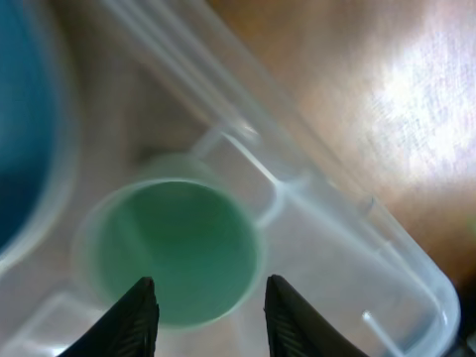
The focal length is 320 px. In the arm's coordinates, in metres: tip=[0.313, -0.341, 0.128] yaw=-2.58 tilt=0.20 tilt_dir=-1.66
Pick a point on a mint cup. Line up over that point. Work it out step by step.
Mint cup: pixel (170, 232)
Where the gripper would land: (189, 172)
Gap right in the picture: about -0.015 m
Gap up in the picture: about -0.038 m
Picture right, in the arm's axes = (cos(yaw), sin(yaw)) = (cos(-2.58), sin(-2.58)) = (-0.846, -0.533)
Picture up, in the arm's axes = (-sin(yaw), cos(yaw)) = (0.533, -0.846)
Move = gap right * picture right + gap up * picture up = -0.015 * (-0.846, -0.533) + (-0.038) * (0.533, -0.846) = (-0.008, 0.040) m
Goal = tip + move = (0.313, -0.341) + (-0.008, 0.040) = (0.305, -0.301) m
Distance to move = sqrt((-0.008)^2 + 0.040^2) = 0.041 m
Already lined up (within 0.02 m)? 0.041 >= 0.02, so no
